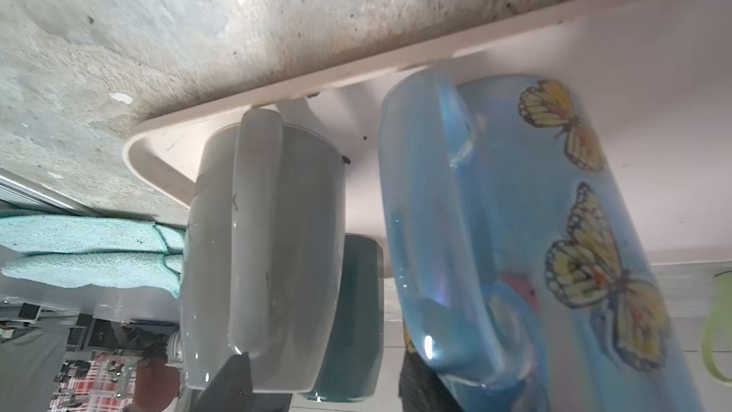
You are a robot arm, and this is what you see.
move to the beige tray at (685, 55) in tool frame (centimeters; count left and up and forward as positive): [-11.9, 7.1, 5.4]
